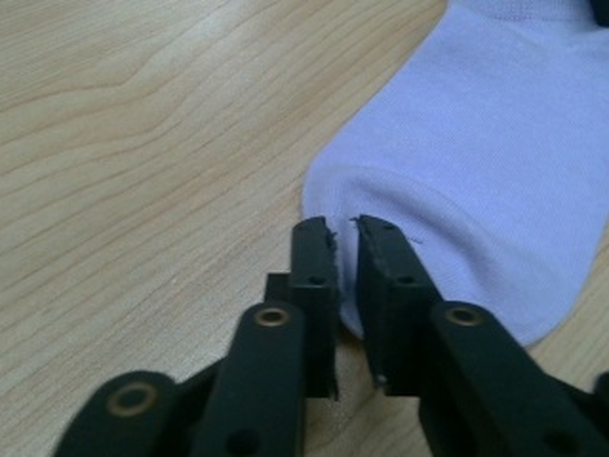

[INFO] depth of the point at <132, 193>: 4.8 in
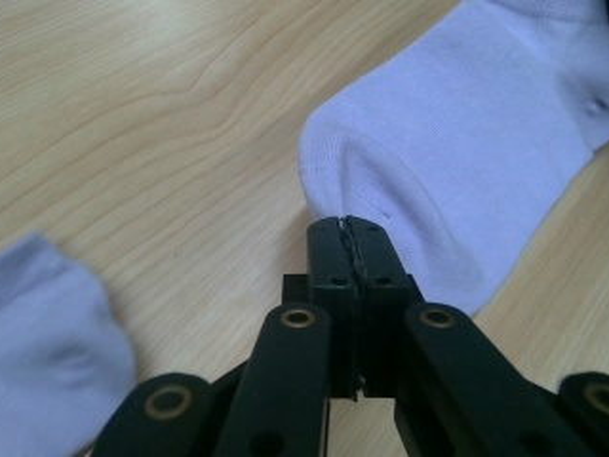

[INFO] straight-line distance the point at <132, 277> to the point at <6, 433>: 2.3 in
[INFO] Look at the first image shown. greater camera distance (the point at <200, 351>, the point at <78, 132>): the point at <78, 132>
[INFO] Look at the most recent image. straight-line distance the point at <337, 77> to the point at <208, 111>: 2.6 in
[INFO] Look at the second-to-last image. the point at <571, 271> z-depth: 4.6 in
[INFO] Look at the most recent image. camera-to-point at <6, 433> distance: 4.5 in
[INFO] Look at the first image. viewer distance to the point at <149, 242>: 4.5 in
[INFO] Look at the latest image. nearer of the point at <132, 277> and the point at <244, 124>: the point at <132, 277>
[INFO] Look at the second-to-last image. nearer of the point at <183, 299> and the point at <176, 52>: the point at <183, 299>
